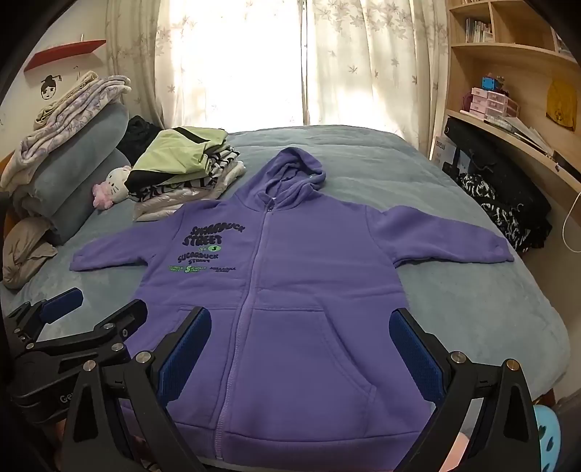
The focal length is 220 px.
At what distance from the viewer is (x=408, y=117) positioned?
1.334 m

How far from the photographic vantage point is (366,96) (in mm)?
1321

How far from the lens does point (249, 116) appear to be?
1.531 metres

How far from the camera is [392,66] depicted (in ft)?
3.614

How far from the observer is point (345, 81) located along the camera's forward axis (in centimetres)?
127.4

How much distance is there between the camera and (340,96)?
53.84 inches

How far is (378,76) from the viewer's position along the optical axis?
3.891ft

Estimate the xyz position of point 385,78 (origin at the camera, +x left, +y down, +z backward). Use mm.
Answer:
(-653, -1232, -1186)

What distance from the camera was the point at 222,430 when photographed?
163 millimetres

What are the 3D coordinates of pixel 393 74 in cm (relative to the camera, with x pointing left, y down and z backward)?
(-71.0, -125.9, -114.5)

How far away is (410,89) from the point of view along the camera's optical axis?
3.865 feet
